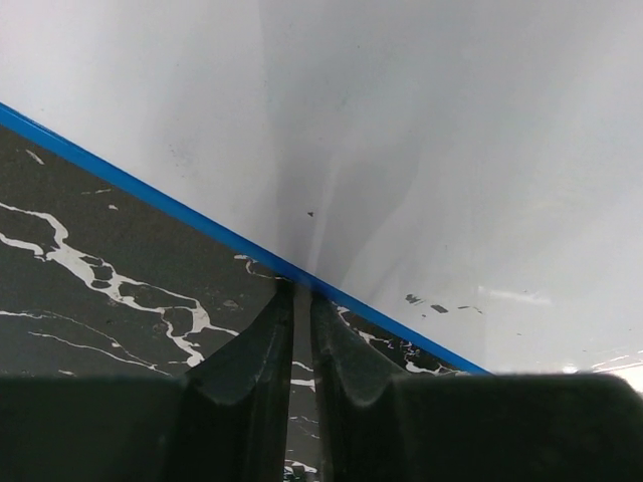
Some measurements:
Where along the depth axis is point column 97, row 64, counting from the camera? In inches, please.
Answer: 3.5 inches
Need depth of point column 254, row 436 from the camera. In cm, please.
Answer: 6.2 centimetres
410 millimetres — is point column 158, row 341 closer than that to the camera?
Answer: yes
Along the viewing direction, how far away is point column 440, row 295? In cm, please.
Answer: 14.2 centimetres
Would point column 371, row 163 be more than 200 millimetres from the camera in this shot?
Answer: no
